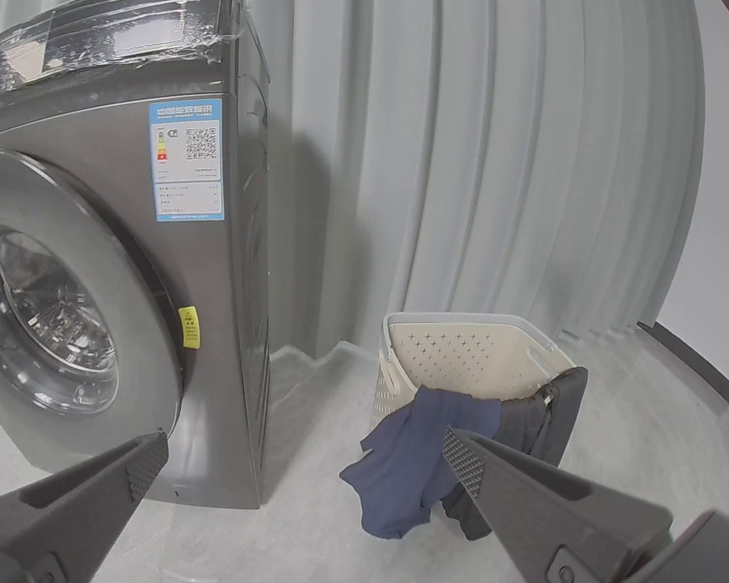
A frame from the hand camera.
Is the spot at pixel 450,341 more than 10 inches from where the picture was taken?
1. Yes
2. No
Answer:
1
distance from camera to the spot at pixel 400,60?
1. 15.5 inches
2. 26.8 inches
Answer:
2
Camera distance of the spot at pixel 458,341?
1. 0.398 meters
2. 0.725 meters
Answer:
2
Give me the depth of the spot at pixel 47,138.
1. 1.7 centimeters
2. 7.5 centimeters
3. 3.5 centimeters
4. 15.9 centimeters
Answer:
4
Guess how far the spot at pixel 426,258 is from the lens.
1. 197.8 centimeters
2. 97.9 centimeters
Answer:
2
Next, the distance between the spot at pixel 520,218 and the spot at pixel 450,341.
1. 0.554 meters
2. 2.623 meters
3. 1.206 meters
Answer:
1
